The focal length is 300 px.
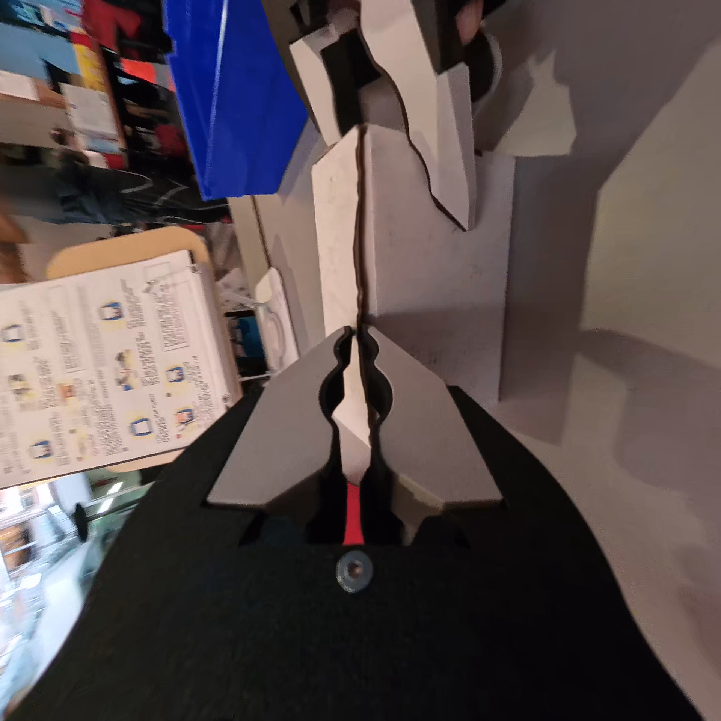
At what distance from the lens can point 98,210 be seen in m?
2.183

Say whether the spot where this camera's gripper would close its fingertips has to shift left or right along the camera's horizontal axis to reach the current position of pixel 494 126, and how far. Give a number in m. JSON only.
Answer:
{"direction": "right", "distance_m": 0.080}

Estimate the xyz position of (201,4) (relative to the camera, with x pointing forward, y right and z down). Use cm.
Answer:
(37.1, -19.5, -43.7)

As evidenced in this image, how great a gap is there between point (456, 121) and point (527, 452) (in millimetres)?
125

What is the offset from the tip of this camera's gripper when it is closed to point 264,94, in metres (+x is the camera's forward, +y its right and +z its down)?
(0.144, -0.094, -0.246)

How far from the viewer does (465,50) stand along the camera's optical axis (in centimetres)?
12.5

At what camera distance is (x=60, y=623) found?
12.086 feet

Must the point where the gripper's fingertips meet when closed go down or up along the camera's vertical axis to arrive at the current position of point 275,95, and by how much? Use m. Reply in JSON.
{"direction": "up", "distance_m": 0.249}

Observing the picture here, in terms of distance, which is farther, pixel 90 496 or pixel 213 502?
pixel 90 496

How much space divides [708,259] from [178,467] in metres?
0.203

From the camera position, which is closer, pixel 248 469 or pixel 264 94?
pixel 248 469

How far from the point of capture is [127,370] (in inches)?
17.69

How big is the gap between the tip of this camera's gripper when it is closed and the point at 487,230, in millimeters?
93

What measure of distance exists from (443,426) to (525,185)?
16.6 centimetres

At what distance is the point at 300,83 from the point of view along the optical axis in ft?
0.535

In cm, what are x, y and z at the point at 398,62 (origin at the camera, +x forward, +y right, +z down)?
(11.5, 1.5, -11.3)

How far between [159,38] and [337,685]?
122.77 inches

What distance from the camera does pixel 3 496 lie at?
3.503 meters

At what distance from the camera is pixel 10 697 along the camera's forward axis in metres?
3.128

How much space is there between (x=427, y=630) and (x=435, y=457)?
35 mm

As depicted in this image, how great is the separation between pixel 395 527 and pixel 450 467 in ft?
0.670

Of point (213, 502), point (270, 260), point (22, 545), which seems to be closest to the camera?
point (213, 502)

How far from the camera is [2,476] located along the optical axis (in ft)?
1.475

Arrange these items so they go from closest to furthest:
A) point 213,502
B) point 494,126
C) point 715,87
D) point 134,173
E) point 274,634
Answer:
point 274,634 < point 213,502 < point 715,87 < point 494,126 < point 134,173

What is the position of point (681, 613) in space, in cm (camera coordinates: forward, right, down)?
(15.4, 16.3, 12.9)

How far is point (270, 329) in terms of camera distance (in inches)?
23.50

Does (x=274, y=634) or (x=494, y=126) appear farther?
(x=494, y=126)
